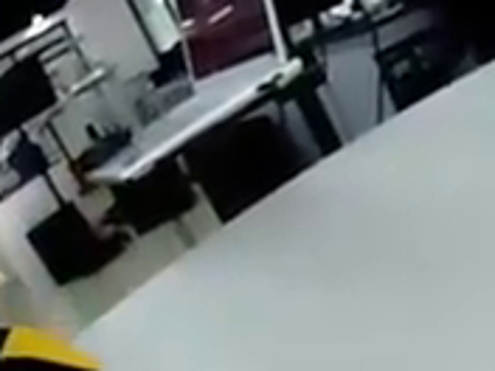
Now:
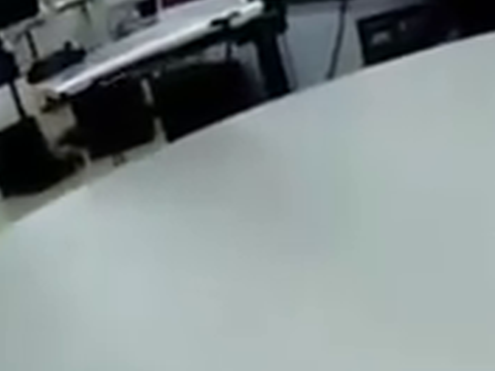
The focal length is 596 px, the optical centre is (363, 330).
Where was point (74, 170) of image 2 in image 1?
[123, 248]
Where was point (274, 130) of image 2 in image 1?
[344, 184]
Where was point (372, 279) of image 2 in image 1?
[494, 315]
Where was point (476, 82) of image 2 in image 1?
out of view
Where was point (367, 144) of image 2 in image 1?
[441, 184]
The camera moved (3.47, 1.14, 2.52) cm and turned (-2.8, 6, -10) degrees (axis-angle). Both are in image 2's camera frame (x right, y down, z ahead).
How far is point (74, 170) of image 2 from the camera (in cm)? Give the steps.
In image 1: (123, 248)
Lens distortion: too large to triangulate
Estimated depth ~ 317.8 cm
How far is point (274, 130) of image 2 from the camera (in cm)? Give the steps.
In image 1: (344, 184)
Lens distortion: too large to triangulate
Estimated depth ~ 55.1 cm
